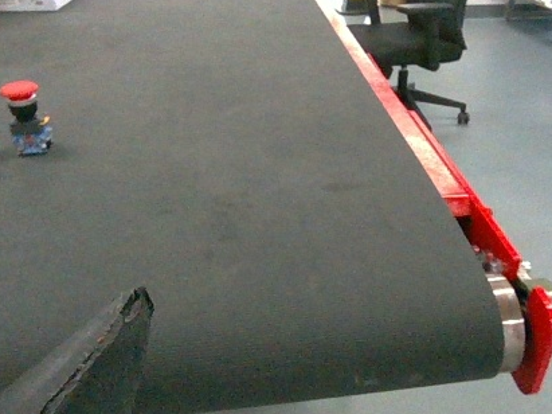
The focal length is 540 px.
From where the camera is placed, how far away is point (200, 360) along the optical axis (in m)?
0.39

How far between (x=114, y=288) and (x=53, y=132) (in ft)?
1.09

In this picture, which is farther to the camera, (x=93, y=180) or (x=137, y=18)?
(x=137, y=18)

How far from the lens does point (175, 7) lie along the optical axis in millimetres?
1275

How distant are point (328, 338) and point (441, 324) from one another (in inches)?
3.49

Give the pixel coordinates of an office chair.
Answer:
(430, 3)

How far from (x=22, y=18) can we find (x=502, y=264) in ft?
3.73

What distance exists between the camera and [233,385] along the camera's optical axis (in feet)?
1.30

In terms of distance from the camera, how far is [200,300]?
42.6 cm

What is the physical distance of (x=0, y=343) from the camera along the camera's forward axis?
40.2 centimetres

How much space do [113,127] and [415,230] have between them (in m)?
0.42

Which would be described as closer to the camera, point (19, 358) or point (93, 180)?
point (19, 358)

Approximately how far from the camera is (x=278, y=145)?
0.65 meters

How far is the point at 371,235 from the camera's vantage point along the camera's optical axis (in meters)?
0.49

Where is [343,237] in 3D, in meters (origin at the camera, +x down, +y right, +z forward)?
(0.027, 0.061, 0.487)

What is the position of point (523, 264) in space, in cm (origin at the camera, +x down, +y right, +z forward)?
(5.1, 21.8, 46.4)

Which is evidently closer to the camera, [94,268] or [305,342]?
[305,342]

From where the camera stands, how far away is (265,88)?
0.82m
